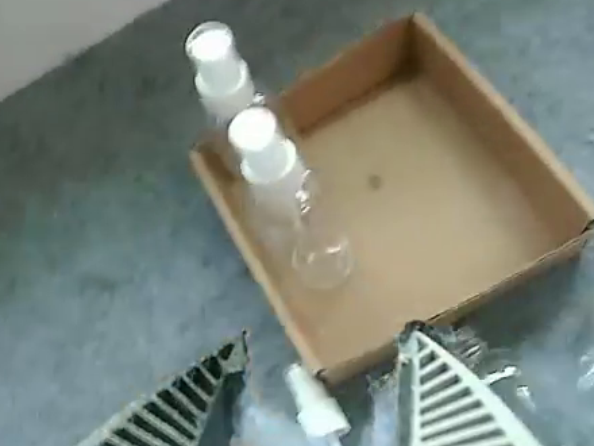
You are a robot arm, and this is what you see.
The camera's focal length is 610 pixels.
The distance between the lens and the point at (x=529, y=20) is 381 mm.
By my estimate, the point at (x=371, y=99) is 382 mm from the camera.
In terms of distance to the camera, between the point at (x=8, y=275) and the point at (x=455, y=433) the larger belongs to the point at (x=8, y=275).
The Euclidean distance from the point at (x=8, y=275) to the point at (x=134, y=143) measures 121 mm.
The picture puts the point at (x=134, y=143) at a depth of 415 mm.
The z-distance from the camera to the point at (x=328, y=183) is 368 mm.
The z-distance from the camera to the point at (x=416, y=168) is 359 mm.
